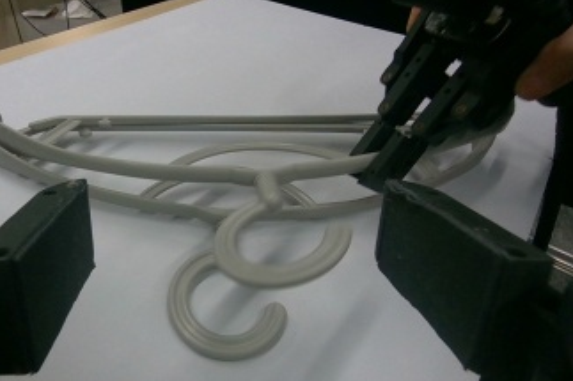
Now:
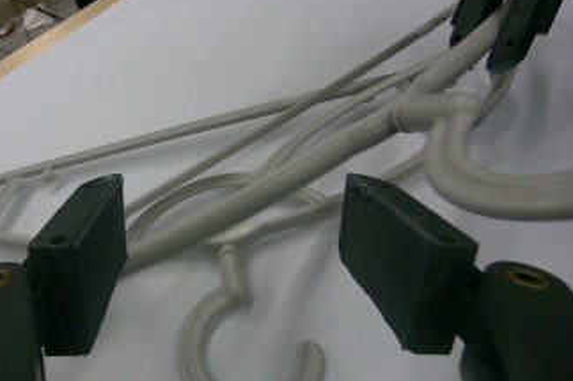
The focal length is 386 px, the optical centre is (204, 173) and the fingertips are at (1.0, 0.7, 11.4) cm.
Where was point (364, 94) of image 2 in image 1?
[357, 126]
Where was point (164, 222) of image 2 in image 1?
[174, 193]
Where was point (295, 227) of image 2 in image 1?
[287, 221]
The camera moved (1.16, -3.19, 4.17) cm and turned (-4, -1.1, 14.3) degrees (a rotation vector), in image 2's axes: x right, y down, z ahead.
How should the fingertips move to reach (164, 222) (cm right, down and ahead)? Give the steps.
In image 1: (174, 193)
Lens distortion: small
Corrected for the turn = (174, 193) rotated by (4, 1.1, -14.3) degrees = (184, 172)
Parallax in y = 172 − 222 = -50 px
Pixels from centre = 172 − 173 = -1 px
Depth = (focal length × move down − pixels from centre × move ahead) ÷ parallax = (386 × (-3.19) − (-1) × 4.17) ÷ (-50) = (-1231.34 − (-4.17)) ÷ (-50) = -1227.17 ÷ (-50) = 24.5 cm
Right of the camera = (x − centre x) × depth ÷ focal length = (164 − 204) × 24.5 ÷ 386 = -2.5 cm
Down from the camera = (y − centre y) × depth ÷ focal length = (222 − 173) × 24.5 ÷ 386 = 3.1 cm
From the fingertips = (right, down, depth) − fingertips = (-2.5, 3.1, 24.5) − (1.0, 0.7, 11.4) = (-3.5, 2.4, 13.1) cm
Between the fingers? no
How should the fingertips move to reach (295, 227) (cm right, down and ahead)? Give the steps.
In image 1: (287, 221)
Lens distortion: small
Corrected for the turn = (287, 221) rotated by (4, 1.1, -14.3) degrees = (300, 171)
Parallax in y = 171 − 227 = -56 px
Pixels from centre = 171 − 173 = -2 px
Depth = (focal length × move down − pixels from centre × move ahead) ÷ parallax = (386 × (-3.19) − (-2) × 4.17) ÷ (-56) = (-1231.34 − (-8.34)) ÷ (-56) = -1223 ÷ (-56) = 21.8 cm
Right of the camera = (x − centre x) × depth ÷ focal length = (295 − 204) × 21.8 ÷ 386 = 5.1 cm
Down from the camera = (y − centre y) × depth ÷ focal length = (227 − 173) × 21.8 ÷ 386 = 3.0 cm
From the fingertips = (right, down, depth) − fingertips = (5.1, 3.0, 21.8) − (1.0, 0.7, 11.4) = (4.1, 2.3, 10.4) cm
Between the fingers? no
